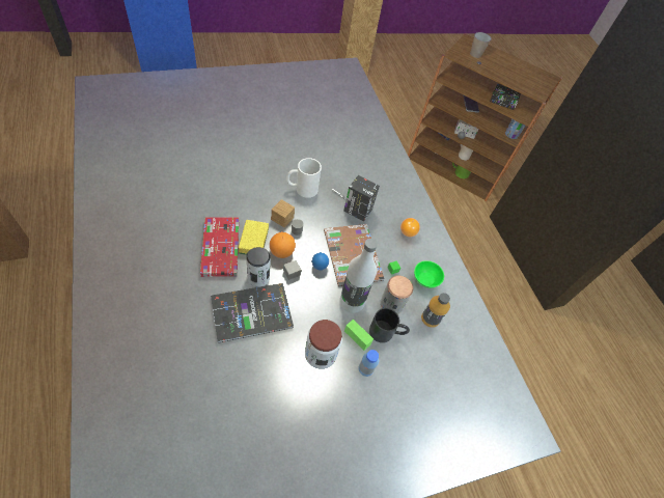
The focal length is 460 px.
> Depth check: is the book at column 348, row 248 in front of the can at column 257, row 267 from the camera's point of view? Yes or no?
No.
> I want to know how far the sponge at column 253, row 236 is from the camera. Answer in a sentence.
Along the camera's viewing axis, the sponge at column 253, row 236 is 142 centimeters out.
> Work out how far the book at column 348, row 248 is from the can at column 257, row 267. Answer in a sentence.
The straight-line distance between the book at column 348, row 248 and the can at column 257, row 267 is 33 centimeters.
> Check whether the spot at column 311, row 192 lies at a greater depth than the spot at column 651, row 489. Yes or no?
No.
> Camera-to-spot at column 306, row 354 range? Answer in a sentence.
The camera sees the spot at column 306, row 354 at a depth of 122 centimeters.
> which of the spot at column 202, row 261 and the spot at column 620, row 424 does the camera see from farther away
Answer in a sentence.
As for the spot at column 202, row 261 and the spot at column 620, row 424, the farther away is the spot at column 620, row 424.
